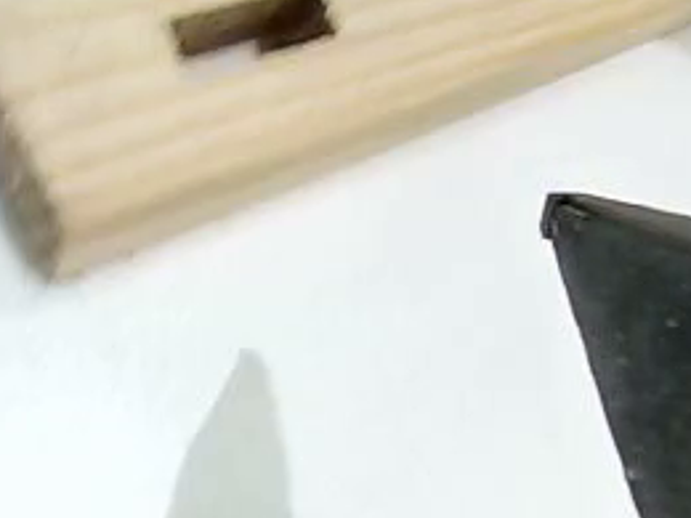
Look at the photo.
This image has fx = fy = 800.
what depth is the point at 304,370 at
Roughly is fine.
The depth is 15 cm.
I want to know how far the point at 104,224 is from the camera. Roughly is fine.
I'd say 12 cm.
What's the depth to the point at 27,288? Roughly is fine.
13 cm from the camera.
